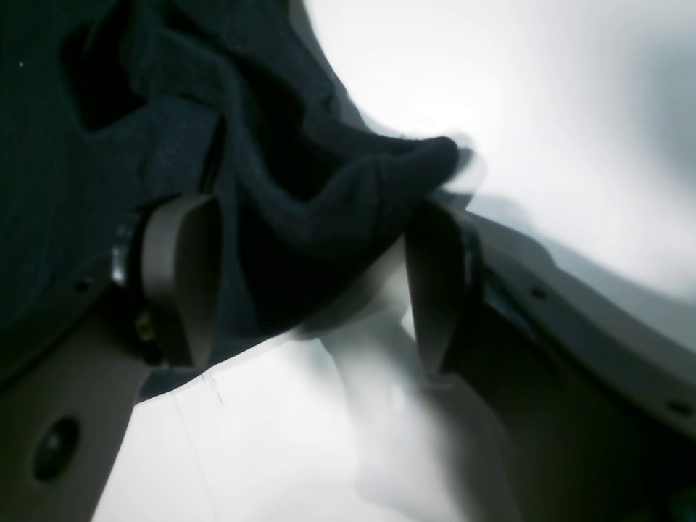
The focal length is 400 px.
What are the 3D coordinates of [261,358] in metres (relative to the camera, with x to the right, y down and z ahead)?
(-0.034, 0.038, 0.153)

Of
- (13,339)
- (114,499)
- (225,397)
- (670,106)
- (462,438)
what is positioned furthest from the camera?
(114,499)

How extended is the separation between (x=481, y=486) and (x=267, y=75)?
133 millimetres

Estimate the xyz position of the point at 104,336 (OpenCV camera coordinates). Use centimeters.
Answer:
(-4.6, 1.4, 7.1)

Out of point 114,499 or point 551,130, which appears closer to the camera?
point 551,130

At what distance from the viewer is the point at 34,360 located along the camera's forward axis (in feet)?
0.183

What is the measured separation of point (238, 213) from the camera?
0.406ft

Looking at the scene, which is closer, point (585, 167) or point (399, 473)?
point (585, 167)

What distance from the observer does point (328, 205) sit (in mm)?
103

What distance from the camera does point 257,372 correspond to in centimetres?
15.7

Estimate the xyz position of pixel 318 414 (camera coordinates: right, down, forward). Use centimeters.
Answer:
(-1.1, 5.5, 14.3)

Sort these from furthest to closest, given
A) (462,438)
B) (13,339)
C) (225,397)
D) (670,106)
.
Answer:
(225,397) > (462,438) > (670,106) > (13,339)

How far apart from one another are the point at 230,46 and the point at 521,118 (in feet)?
0.290

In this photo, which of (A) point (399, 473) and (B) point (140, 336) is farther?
(A) point (399, 473)

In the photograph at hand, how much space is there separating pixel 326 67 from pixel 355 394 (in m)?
0.102

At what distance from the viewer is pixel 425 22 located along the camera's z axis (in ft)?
0.341

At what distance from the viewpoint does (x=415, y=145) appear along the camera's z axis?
100mm

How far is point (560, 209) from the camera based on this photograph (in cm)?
9.3

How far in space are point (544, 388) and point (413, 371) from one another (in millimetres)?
58

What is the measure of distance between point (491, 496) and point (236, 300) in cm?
9.3

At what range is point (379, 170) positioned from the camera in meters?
0.097

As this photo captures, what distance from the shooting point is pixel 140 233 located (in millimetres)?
79
